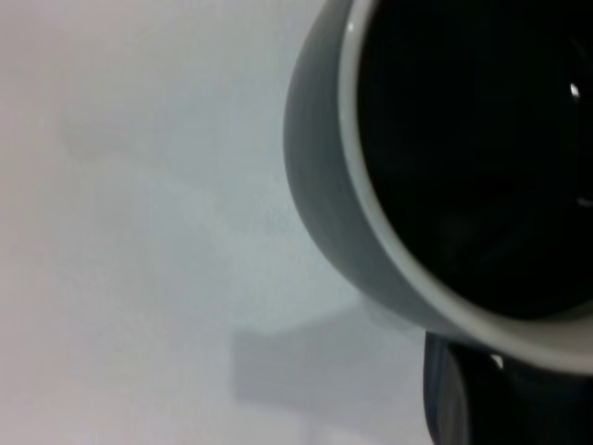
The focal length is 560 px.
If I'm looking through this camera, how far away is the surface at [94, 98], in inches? 8.0 in
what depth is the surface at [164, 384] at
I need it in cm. 20.8 cm
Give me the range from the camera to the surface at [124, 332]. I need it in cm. 20.7 cm
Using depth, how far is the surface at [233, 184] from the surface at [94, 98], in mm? 58 mm
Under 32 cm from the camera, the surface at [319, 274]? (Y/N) Y
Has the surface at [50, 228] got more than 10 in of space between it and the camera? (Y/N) N
